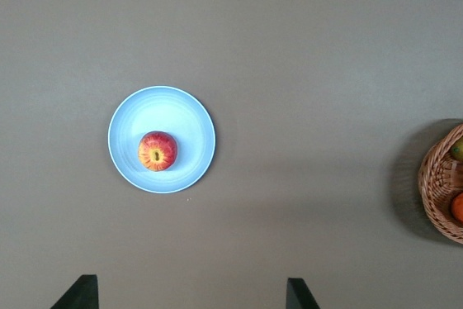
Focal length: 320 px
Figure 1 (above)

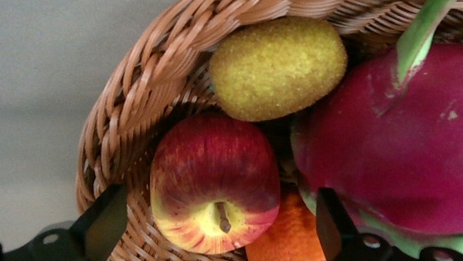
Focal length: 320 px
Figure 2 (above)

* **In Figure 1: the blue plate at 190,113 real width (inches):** 8
